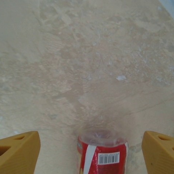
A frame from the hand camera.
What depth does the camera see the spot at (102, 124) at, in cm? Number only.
21.5
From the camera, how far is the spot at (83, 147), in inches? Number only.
6.2
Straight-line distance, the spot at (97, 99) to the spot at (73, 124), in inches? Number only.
2.0
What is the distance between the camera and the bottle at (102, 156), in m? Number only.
0.149
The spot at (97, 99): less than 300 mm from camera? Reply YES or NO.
YES
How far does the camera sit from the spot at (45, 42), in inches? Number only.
8.2
